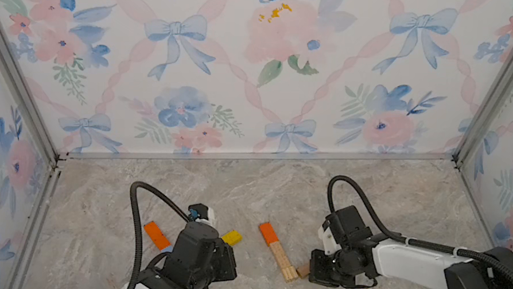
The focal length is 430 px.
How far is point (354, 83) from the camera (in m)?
1.091
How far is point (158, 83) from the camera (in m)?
1.090
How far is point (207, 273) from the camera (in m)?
0.740
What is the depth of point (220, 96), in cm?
112.5
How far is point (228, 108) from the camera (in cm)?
115.2
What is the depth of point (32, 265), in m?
1.032
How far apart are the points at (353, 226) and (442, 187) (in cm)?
50.6
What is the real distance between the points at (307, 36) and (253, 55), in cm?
13.1
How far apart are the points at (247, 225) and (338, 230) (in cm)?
30.9
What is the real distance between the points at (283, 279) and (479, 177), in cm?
66.0
